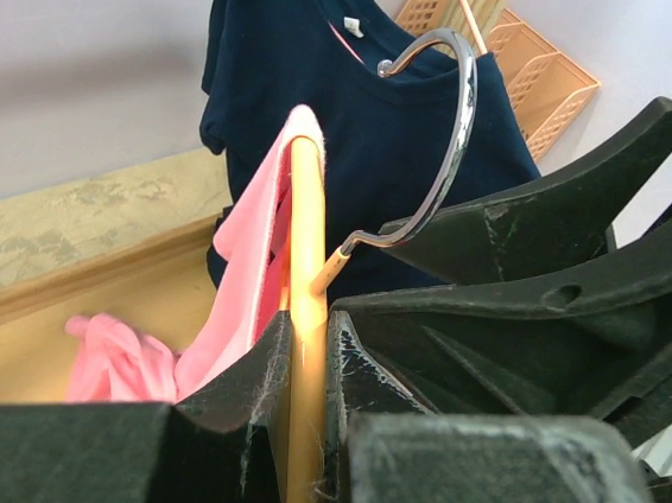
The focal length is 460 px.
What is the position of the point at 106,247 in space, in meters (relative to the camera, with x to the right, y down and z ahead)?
(-0.305, -0.006, 0.614)

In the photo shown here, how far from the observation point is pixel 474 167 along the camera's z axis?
0.321 meters

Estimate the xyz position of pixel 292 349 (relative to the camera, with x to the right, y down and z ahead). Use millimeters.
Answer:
(-10, 23, 109)

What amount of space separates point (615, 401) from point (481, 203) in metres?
0.092

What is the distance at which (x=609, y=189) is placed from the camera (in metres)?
0.164

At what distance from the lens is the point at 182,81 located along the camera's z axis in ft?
2.125

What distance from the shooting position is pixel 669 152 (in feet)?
0.500

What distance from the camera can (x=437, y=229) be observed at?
19.5cm

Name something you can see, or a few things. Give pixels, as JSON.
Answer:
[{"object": "yellow hanger", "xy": [304, 311]}]

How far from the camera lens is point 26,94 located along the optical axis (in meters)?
0.537

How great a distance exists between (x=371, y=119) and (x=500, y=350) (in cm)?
28.4

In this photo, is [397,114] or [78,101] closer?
[397,114]

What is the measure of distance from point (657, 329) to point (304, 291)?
0.297 feet

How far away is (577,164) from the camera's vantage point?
17.1 centimetres

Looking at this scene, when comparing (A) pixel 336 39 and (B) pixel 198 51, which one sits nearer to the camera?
(A) pixel 336 39

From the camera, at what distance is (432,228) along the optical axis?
0.643 ft

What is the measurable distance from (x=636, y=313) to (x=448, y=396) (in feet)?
0.216

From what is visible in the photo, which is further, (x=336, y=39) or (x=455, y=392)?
(x=336, y=39)
